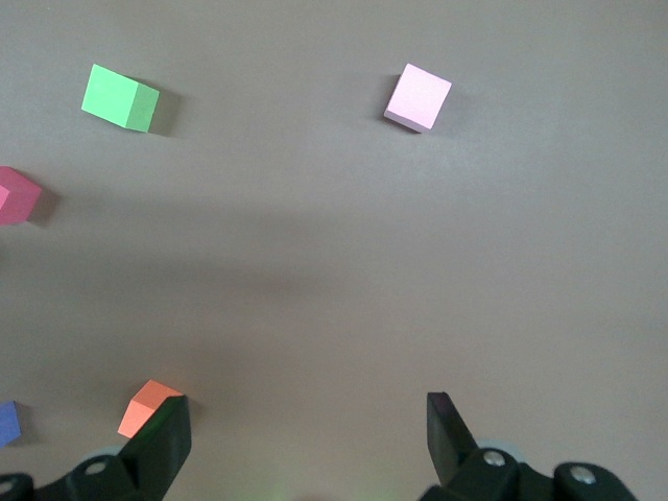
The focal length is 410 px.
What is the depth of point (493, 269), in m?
0.59
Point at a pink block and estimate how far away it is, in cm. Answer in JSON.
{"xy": [19, 193], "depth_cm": 55.4}
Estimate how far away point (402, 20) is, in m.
0.52
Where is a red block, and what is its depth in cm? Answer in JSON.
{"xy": [151, 396], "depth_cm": 62.0}
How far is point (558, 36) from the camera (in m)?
0.52
